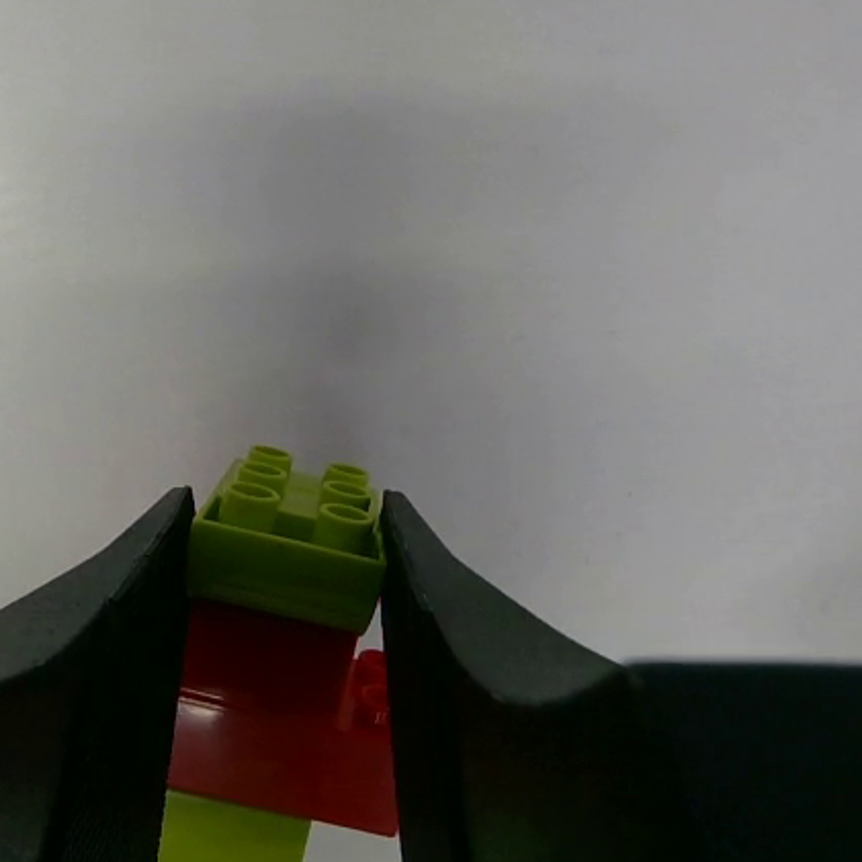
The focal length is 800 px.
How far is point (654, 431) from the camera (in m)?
0.257
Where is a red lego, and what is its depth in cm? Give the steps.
Location: (283, 719)
Edges: (274, 810), (312, 626)
Apparent size = √((312 - 274)² + (810 - 626)²) = 188 px
True size ≈ 3.4 cm
Depth = focal length · true size / apparent size = 800 · 3.4 / 188 = 14.5 cm
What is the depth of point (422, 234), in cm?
22.0
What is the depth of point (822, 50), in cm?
23.9
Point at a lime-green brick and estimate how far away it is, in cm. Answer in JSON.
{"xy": [283, 539], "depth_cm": 13.3}
